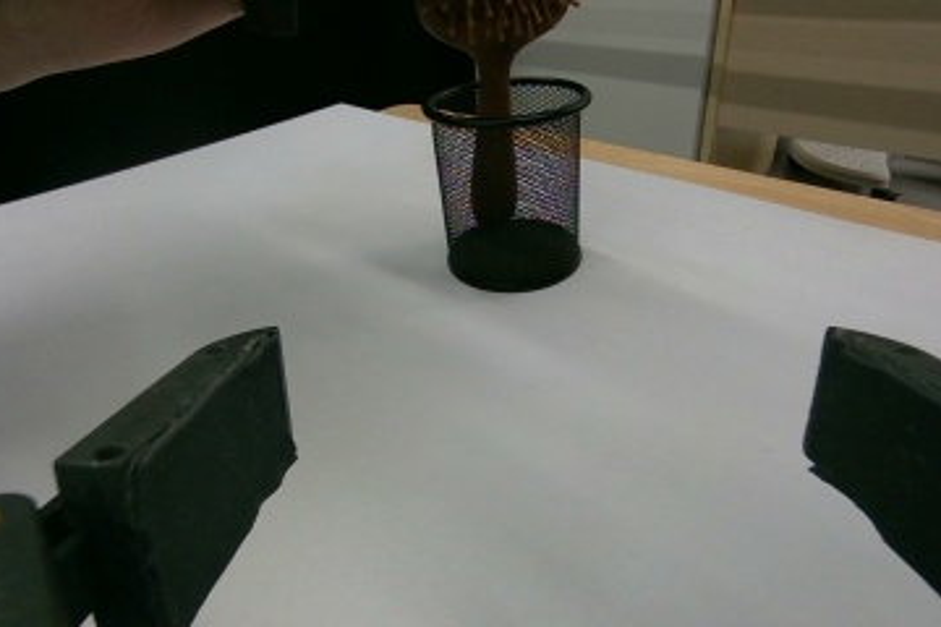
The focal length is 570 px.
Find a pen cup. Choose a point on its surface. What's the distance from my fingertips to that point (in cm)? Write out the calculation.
Where the fingertips would meet: pixel (540, 346), depth ≈ 11.2 cm
Pen cup: pixel (505, 158), depth ≈ 28.4 cm
Forward = object depth − fingertip depth = 28.4 − 11.2 = 17.2 cm
Right of the fingertips ≈ -0.4 cm
Down from the fingertips ≈ -8.4 cm
Total distance = √(forward² + right² + down²) = √(17.2² + (-0.4)² + (-8.4)²) = 19.1 cm
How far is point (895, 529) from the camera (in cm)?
7.5
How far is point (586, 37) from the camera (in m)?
1.521
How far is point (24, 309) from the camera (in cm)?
34.0
